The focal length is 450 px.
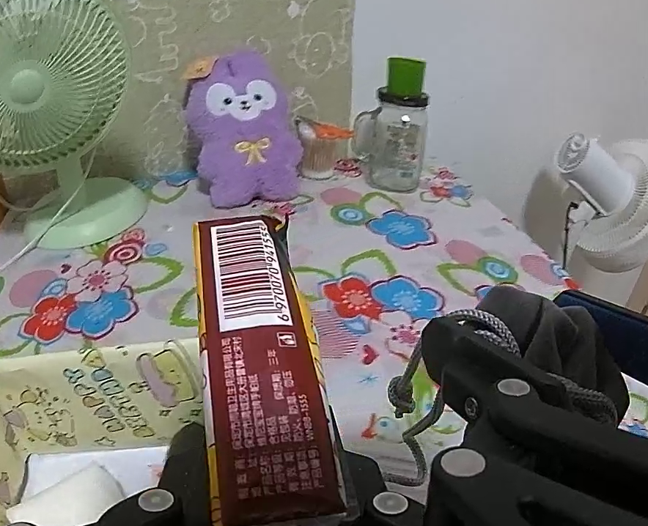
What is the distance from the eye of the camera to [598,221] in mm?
781

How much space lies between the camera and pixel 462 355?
0.366 feet

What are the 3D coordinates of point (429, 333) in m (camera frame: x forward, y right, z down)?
(0.131, 0.032, 0.021)

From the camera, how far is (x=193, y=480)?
0.080m

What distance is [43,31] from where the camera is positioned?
12.67 inches

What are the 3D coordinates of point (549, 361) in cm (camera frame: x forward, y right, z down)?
(10.8, 6.1, 2.5)

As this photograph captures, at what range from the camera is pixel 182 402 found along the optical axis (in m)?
0.246

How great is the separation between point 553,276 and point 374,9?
18.29 inches

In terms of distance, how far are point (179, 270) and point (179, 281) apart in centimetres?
1.8

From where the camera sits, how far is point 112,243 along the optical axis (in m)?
0.493

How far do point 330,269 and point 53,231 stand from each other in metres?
0.339

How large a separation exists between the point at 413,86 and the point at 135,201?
39.9cm

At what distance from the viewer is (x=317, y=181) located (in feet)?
2.144

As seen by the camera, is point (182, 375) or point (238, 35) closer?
point (182, 375)

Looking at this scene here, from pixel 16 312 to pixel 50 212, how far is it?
0.592 ft

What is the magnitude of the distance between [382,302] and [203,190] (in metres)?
0.321

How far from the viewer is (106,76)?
385 mm

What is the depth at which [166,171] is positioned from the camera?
0.662 meters

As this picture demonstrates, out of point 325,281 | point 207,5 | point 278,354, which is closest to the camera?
point 278,354

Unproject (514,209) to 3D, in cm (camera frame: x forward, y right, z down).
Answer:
(93.3, 42.2, -12.2)

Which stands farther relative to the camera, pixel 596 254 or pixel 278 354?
pixel 596 254

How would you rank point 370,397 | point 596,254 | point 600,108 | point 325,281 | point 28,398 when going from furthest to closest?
1. point 600,108
2. point 596,254
3. point 325,281
4. point 370,397
5. point 28,398
